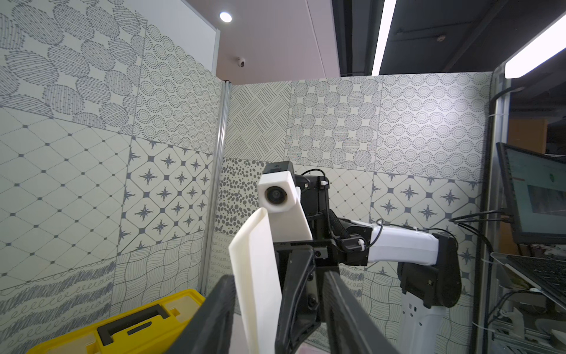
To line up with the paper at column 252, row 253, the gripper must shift left.
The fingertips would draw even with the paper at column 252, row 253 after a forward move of 1.5 cm.
